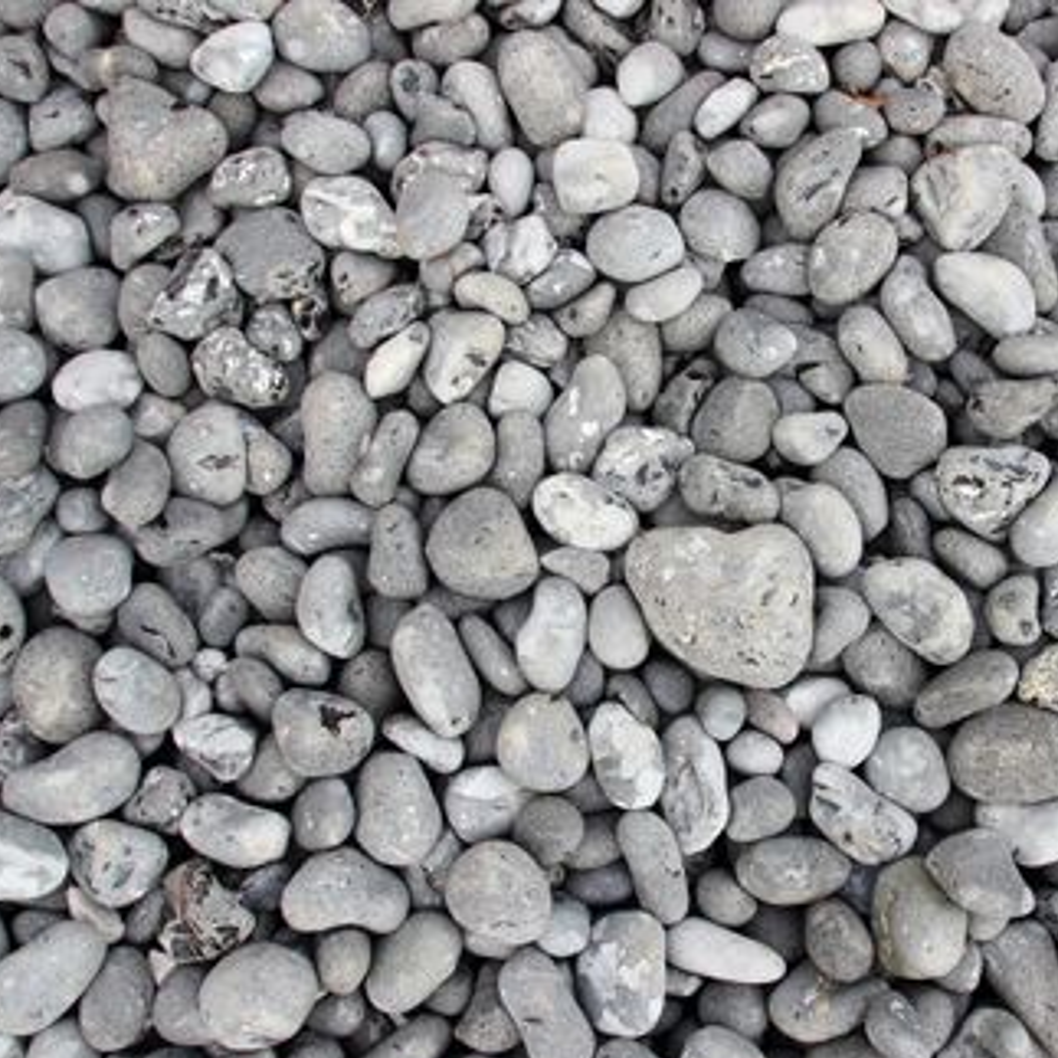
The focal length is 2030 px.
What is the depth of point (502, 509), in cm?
88.9
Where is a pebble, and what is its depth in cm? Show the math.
Position in the image: (728, 601)
Edges: (630, 551), (807, 640)
Span in the image = √((807 - 630)² + (640 - 551)²) = 198 px
Physical span ≈ 8.5 cm
Depth = focal length × physical span / span in the image = 2030 × 8.5 / 198 = 87.1 cm
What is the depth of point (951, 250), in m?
0.939
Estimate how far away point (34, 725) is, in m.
0.874
